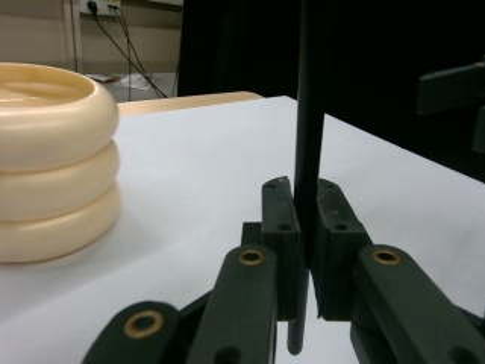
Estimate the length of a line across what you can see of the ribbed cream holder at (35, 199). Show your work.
Actual size ≈ 12.9 cm
Edge pixels: (35, 65), (35, 260)
Apparent size = 260 - 65 = 195 px
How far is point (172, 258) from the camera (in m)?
0.232
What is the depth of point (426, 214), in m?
0.361
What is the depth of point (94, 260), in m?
0.217
